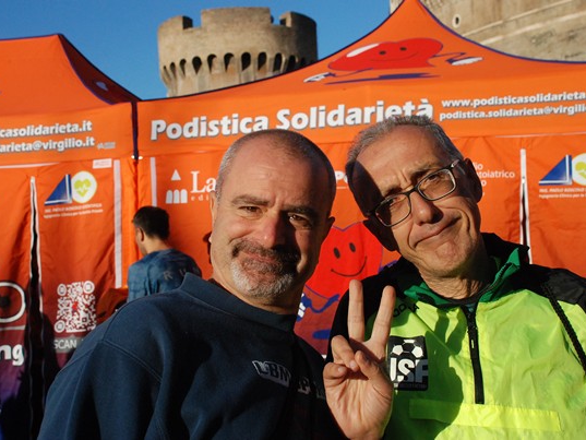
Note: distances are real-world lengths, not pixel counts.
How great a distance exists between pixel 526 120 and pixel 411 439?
2.67 metres

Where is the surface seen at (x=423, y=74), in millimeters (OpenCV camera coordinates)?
(841, -933, 3800)

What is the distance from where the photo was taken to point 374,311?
5.35 ft

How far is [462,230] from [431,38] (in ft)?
10.5

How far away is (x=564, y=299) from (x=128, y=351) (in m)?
1.09

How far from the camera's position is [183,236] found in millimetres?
4012

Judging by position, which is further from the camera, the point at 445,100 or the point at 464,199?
the point at 445,100

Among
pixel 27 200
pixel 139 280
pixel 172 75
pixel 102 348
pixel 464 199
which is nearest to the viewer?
pixel 102 348

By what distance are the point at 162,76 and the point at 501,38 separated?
1593 cm

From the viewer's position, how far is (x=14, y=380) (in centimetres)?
396

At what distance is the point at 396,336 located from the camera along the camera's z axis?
1.56 meters

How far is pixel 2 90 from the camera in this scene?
4.48 metres

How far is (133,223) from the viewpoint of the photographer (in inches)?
147

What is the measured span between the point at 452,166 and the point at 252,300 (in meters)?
0.67

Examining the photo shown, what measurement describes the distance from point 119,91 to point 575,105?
3.69m

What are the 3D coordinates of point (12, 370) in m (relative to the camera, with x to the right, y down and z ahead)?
(-1.88, 1.01, 3.99)

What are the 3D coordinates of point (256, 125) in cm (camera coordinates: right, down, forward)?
(-23, -61, 382)

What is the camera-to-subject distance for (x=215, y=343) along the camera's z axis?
1.22 metres

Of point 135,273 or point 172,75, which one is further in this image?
point 172,75

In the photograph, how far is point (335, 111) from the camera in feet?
12.3

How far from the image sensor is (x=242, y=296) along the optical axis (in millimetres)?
1374

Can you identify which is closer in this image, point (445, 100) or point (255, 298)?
point (255, 298)

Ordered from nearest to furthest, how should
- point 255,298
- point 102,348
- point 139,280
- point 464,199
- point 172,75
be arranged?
point 102,348, point 255,298, point 464,199, point 139,280, point 172,75
